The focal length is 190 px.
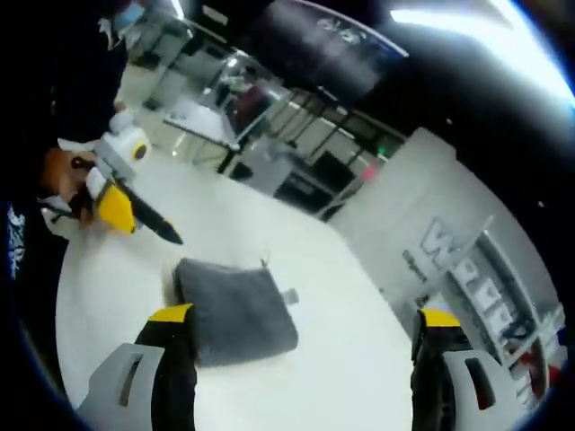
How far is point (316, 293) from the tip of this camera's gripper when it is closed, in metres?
0.44

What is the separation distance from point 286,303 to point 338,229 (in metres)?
2.80

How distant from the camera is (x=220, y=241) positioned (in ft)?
1.35

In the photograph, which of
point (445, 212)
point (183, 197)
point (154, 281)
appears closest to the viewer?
point (154, 281)

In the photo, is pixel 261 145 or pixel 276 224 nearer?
pixel 276 224

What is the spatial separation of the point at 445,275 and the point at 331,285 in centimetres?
228.3

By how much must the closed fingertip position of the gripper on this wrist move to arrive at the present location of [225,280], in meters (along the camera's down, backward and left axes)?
(0.030, -0.139, 0.121)

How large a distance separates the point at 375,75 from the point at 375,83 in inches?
1.10

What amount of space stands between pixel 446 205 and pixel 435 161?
0.69 m

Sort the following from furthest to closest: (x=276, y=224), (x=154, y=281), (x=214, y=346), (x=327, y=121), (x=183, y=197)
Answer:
(x=327, y=121), (x=276, y=224), (x=183, y=197), (x=154, y=281), (x=214, y=346)

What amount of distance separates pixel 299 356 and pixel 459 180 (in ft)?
9.95

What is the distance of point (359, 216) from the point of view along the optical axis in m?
2.86

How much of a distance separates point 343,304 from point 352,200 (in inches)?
100.82

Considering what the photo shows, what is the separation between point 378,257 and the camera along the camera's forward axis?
259.8cm

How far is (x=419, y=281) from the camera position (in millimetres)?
2144

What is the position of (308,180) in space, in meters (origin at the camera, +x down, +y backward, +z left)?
(-0.583, -2.468, -0.139)

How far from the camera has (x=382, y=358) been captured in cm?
48.1

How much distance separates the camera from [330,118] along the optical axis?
435.6 cm

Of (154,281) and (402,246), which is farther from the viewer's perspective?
(402,246)

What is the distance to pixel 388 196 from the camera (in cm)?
262.0

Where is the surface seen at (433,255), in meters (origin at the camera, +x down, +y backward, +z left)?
(0.428, -2.106, -1.849)

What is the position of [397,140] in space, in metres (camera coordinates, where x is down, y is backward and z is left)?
(-1.699, -3.222, -2.016)

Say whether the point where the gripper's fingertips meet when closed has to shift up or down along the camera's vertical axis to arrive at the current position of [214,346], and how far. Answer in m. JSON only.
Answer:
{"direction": "down", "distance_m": 0.094}

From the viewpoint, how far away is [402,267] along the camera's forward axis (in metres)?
2.34

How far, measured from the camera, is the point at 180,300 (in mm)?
242

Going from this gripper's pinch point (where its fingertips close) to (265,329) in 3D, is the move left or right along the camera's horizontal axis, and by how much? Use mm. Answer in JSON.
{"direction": "left", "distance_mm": 61}

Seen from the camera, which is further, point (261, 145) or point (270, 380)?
point (261, 145)
